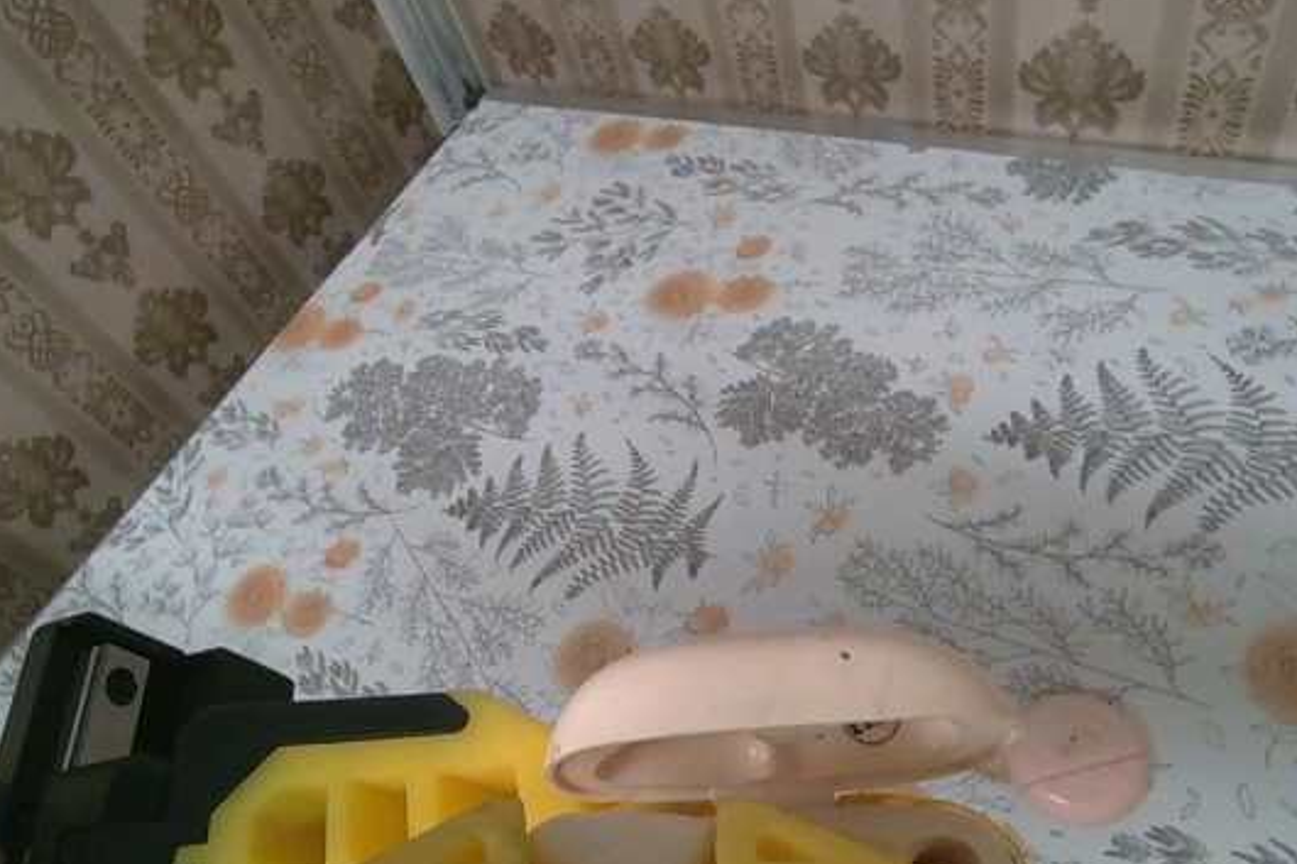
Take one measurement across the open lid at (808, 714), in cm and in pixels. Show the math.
True size ~ 5.0 cm
Edge pixels: (551, 734), (1010, 700)
Apparent size = sqrt((1010 - 551)**2 + (734 - 700)**2) = 460 px
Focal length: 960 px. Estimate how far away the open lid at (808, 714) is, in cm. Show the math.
Depth = focal length * true size / apparent size = 960 * 5.0 / 460 = 10.4 cm
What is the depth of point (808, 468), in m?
0.48
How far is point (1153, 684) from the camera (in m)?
0.38
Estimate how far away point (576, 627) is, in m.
0.47
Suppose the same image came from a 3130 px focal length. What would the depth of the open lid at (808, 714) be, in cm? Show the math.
Depth = focal length * true size / apparent size = 3130 * 5.0 / 460 = 34.0 cm
